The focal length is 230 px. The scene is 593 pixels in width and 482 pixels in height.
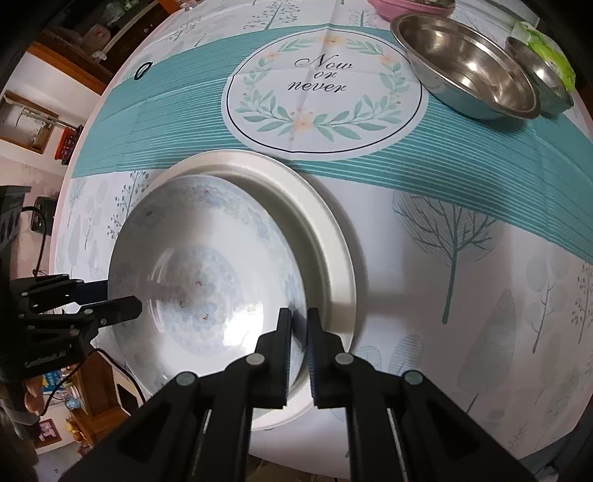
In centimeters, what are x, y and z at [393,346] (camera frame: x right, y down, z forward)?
(6.5, 6.2, 13.5)

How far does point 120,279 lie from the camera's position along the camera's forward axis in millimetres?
151

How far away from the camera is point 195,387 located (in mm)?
61

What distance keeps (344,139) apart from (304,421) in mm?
221

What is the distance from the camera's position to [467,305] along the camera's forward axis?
0.125 metres

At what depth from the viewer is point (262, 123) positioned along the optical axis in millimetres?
169

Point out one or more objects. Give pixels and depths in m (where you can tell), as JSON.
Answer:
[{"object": "blue-flowered plate", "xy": [192, 259], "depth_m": 0.156}, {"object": "printed tablecloth", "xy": [325, 85], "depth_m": 0.160}, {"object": "pink bowl", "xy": [400, 7]}]

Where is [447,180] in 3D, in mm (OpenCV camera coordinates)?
(111, -56, 134)

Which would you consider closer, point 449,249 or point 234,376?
point 234,376

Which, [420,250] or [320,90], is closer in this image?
[420,250]

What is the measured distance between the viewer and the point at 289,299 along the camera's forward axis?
125 millimetres

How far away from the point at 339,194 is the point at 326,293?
0.069m

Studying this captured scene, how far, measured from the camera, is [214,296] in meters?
0.150

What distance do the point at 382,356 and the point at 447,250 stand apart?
86 mm

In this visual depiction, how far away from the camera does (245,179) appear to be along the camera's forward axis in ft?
0.490

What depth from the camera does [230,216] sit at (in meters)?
0.142

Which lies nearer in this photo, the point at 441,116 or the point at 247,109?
the point at 441,116

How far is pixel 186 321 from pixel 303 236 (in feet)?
0.361
